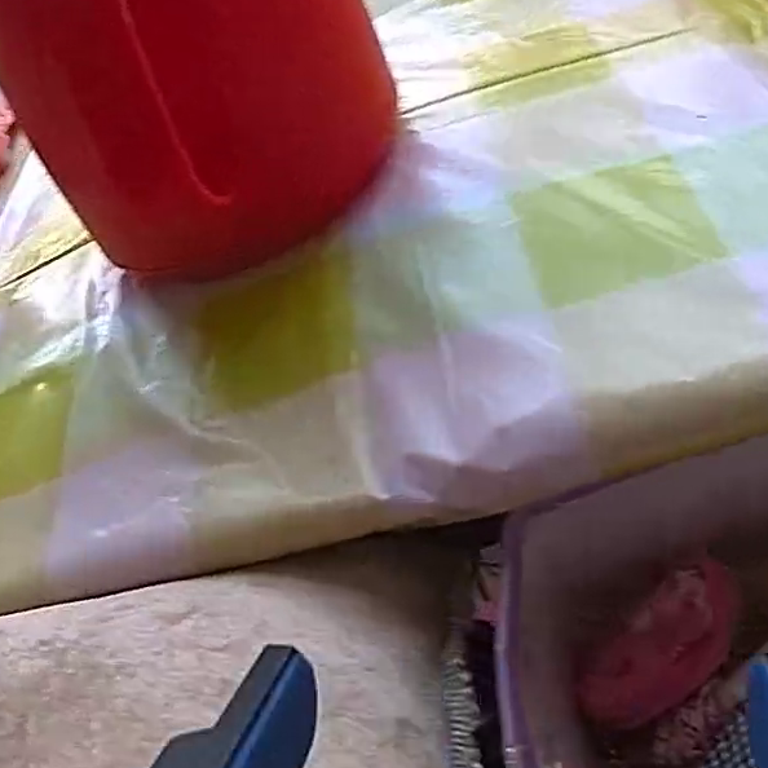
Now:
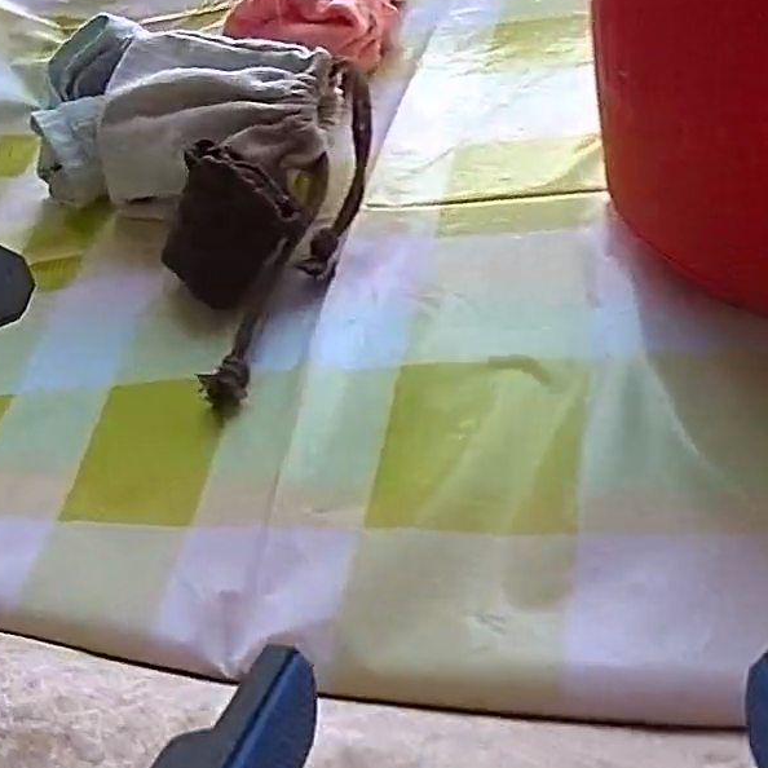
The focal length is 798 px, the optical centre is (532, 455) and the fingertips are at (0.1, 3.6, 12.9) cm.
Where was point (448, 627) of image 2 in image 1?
out of view
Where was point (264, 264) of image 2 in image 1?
out of view
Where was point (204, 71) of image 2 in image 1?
out of view
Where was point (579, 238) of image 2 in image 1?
[88, 272]
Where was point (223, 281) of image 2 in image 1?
out of view
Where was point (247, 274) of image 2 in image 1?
out of view
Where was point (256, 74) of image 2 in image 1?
out of view
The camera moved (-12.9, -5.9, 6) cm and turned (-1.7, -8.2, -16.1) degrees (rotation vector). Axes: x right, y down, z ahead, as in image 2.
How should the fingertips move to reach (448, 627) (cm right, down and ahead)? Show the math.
Same point in image 1: out of view, so can't triangulate
Depth ≈ 18.5 cm
Right of the camera = (x - centre x) × depth / focal length = (448 - 532) × 18.5 / 798 = -1.9 cm
Down from the camera = (y - centre y) × depth / focal length = (627 - 455) × 18.5 / 798 = 4.0 cm
From the fingertips = (right, down, depth) - fingertips = (-1.9, 4.0, 18.5) - (0.1, 3.6, 12.9) = (-2.0, 0.4, 5.6) cm
Would the fingertips close on that exact spot? no
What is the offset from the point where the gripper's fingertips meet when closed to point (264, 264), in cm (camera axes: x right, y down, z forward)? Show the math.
Same point in image 1: out of view, so can't triangulate
Depth ≈ 25.3 cm
Right of the camera ≈ -9.0 cm
Down from the camera ≈ -6.5 cm
From the fingertips = (right, down, depth) - fingertips = (-9.0, -6.5, 25.3) - (0.1, 3.6, 12.9) = (-9.1, -10.1, 12.4) cm
Would the fingertips close on that exact spot? no
